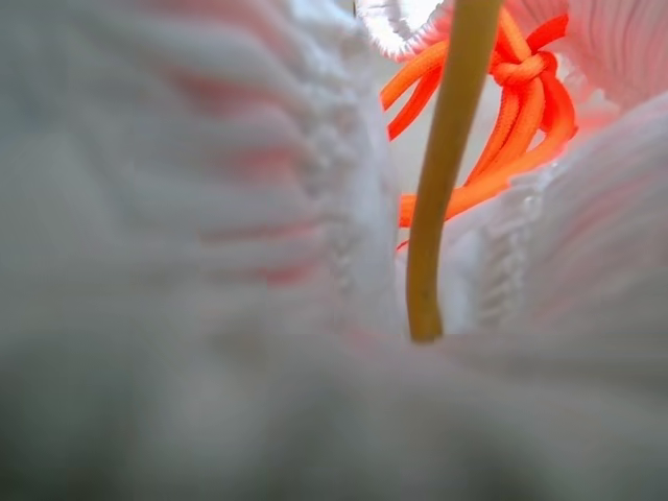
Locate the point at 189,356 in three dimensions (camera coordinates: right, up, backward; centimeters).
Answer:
(-2.2, -1.6, -6.4)

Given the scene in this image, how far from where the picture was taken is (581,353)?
7.3 cm

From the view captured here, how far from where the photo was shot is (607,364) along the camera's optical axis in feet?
0.23

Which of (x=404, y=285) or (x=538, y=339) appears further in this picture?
(x=404, y=285)

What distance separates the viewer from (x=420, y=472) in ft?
0.20

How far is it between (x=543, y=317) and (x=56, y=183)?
10.8 centimetres

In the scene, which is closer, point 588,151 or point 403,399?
point 403,399

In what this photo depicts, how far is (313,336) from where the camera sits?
0.07m

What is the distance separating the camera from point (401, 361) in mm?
73

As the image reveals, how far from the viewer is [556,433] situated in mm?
61

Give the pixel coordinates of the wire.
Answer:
(443, 187)

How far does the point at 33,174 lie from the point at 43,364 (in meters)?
0.03

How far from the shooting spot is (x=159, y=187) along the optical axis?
3.21 inches

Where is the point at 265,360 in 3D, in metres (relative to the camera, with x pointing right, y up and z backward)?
(-0.011, -0.018, -0.067)

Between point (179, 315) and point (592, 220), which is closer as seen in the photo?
point (179, 315)

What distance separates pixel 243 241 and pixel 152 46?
42 millimetres

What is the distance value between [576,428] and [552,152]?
0.08 m

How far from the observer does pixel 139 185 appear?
79mm
